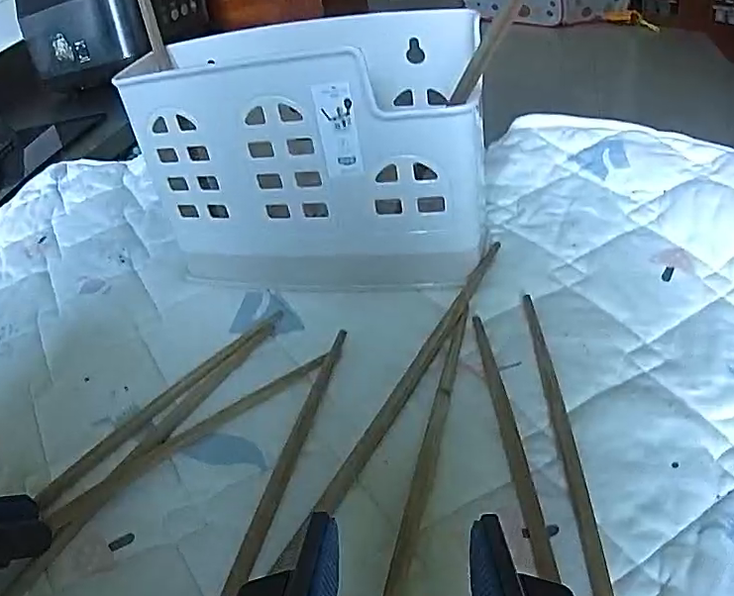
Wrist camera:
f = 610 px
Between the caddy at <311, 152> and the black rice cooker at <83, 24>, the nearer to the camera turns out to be the caddy.
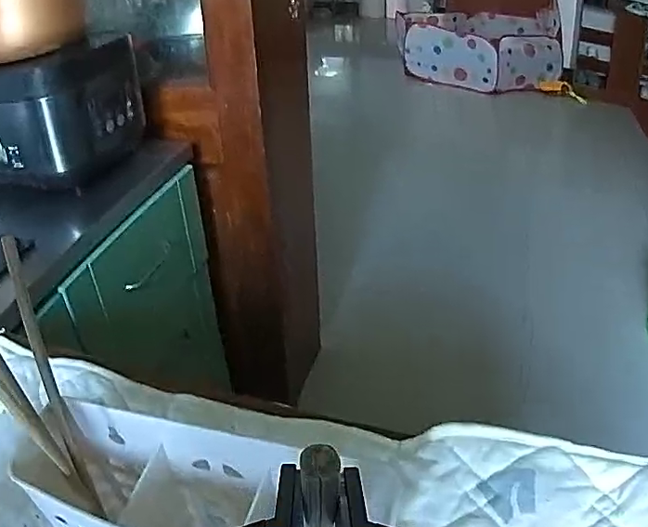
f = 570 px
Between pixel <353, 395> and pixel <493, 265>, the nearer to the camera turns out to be pixel <353, 395>.
